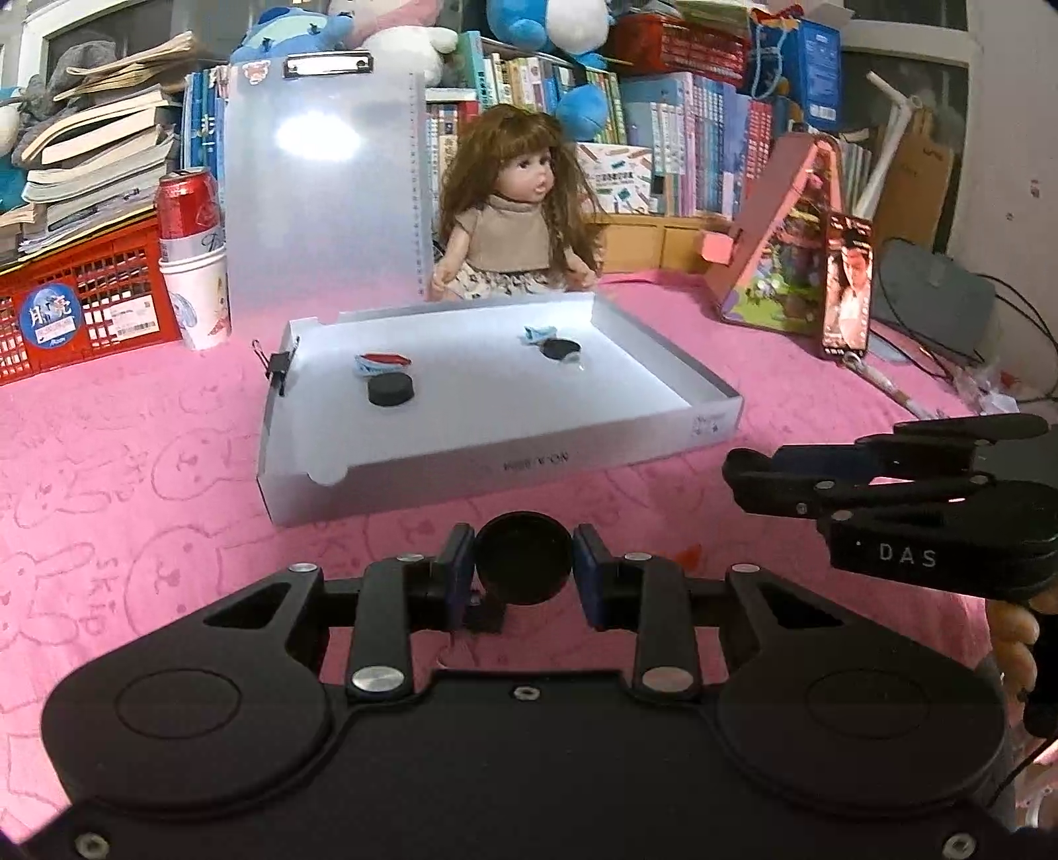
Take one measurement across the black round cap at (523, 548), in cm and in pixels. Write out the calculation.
Physical size ~ 3.1 cm
Edges: (523, 512), (523, 604)
Apparent size = 604 - 512 = 92 px
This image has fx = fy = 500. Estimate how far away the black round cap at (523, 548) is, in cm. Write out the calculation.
Distance from the camera = focal length * physical size / apparent size = 500 * 3.1 / 92 = 16.8 cm
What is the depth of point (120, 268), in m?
0.389
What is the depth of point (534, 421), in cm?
33.8
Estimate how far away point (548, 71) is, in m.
0.550
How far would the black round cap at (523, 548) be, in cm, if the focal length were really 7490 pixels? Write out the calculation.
Distance from the camera = focal length * physical size / apparent size = 7490 * 3.1 / 92 = 252.4 cm
